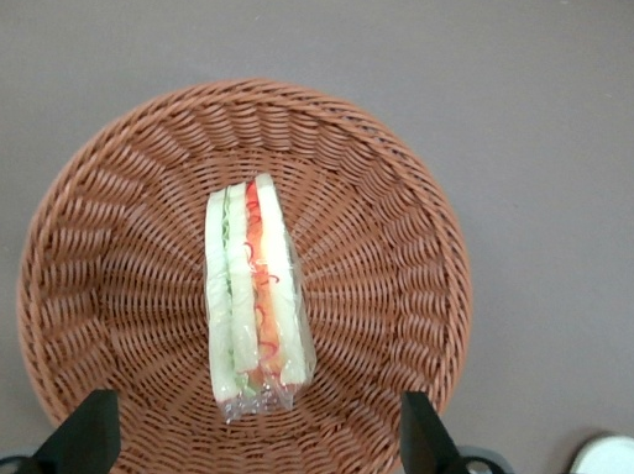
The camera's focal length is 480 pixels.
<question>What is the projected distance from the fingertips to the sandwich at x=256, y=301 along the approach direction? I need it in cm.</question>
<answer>About 9.1 centimeters along the axis.</answer>
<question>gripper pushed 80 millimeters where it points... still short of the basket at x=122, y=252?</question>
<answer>Yes.</answer>
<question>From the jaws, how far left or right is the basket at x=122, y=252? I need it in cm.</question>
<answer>Approximately 11.3 centimeters left.</answer>
